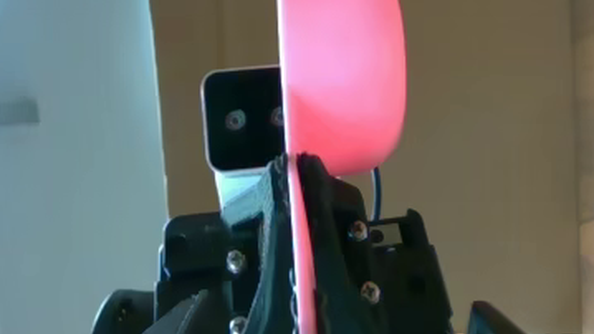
camera depth of the surface at x=311, y=151 ... 14 cm
depth reading for the surface at x=88, y=305 ... 256 cm
the surface at x=136, y=182 distance to camera ... 243 cm
the surface at x=485, y=55 z distance from camera ... 88 cm
closest between the surface at x=134, y=58 and the surface at x=295, y=37 ... The surface at x=295, y=37
the surface at x=15, y=262 camera distance ... 257 cm
